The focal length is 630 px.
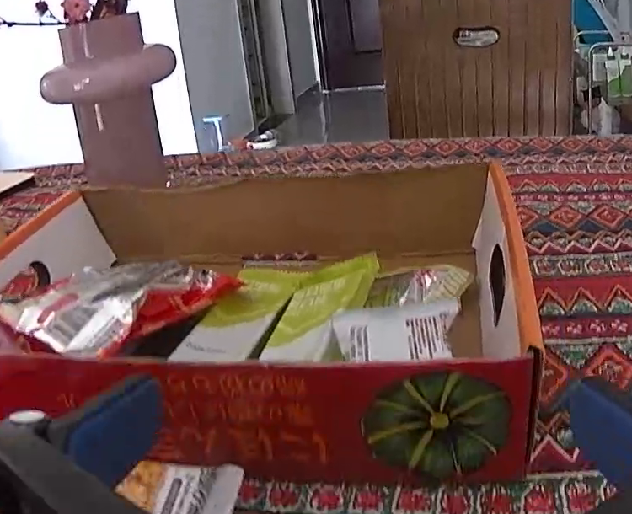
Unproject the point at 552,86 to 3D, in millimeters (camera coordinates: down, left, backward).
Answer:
(-332, -457, -1129)

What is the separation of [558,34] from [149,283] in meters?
1.038

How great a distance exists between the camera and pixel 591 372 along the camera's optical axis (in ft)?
0.986

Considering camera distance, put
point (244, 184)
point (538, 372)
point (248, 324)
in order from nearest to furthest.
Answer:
point (538, 372), point (248, 324), point (244, 184)

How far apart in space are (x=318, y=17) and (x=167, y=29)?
84.24 inches

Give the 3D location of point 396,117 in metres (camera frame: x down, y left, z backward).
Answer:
(-0.284, -0.162, -1.251)

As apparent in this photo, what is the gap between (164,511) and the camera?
0.685ft

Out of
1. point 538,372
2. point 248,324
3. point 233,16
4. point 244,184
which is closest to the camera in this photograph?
point 538,372

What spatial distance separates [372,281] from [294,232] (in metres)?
0.111

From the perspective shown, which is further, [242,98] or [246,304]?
[242,98]

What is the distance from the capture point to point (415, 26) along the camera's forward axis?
1.190 meters

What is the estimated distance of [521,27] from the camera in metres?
1.117

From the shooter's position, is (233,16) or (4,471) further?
(233,16)

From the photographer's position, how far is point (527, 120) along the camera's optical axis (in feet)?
3.845

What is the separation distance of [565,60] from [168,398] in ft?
3.595

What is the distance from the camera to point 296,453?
0.836 ft

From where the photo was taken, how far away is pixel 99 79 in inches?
22.61

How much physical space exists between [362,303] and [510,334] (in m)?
0.104

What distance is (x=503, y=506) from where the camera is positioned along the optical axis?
0.770ft

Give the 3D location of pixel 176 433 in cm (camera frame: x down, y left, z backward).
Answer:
(7.7, 6.1, -26.2)

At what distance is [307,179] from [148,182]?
10.57 inches

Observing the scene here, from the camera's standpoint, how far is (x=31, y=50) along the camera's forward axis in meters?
2.953

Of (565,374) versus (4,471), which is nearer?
(4,471)
